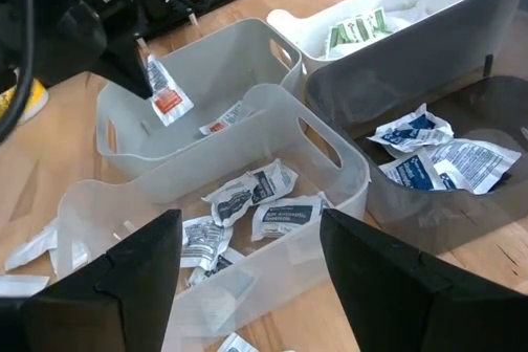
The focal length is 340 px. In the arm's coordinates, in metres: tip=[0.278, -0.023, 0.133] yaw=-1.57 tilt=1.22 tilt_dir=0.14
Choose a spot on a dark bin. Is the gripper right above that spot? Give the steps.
Dark bin: at (469, 111)
Going straight down, the gripper lands: below the image
Offset right in the image ≈ 0.156 m
Offset up in the image ≈ 0.172 m
Image right, in the arm's axes = (cos(yaw), sin(yaw)) = (cos(-1.57), sin(-1.57)) = (0.001, -1.000)
Image up, in the arm's axes = (-sin(yaw), cos(yaw)) = (1.000, 0.001)
Move = offset right × image right + offset up × image up = 0.156 × (0.001, -1.000) + 0.172 × (1.000, 0.001) = (0.172, -0.156) m
Goal = tip + move = (0.278, -0.023) + (0.172, -0.156) = (0.450, -0.179) m
Distance to move = √(0.172² + (-0.156)²) = 0.232 m
Lined up (within 0.02 m)? 0.232 ≥ 0.02, so no
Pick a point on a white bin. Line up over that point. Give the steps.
White bin: at (228, 53)
Going straight down, the gripper lands: below the image
Offset right in the image ≈ -0.037 m
Offset up in the image ≈ 0.308 m
Image right, in the arm's axes = (cos(yaw), sin(yaw)) = (cos(-1.57), sin(-1.57)) = (0.001, -1.000)
Image up, in the arm's axes = (-sin(yaw), cos(yaw)) = (1.000, 0.001)
Move = offset right × image right + offset up × image up = -0.037 × (0.001, -1.000) + 0.308 × (1.000, 0.001) = (0.308, 0.037) m
Goal = tip + move = (0.278, -0.023) + (0.308, 0.037) = (0.586, 0.014) m
Distance to move = √(0.308² + 0.037²) = 0.310 m
Lined up before the move (within 0.02 m)? 0.310 ≥ 0.02, so no
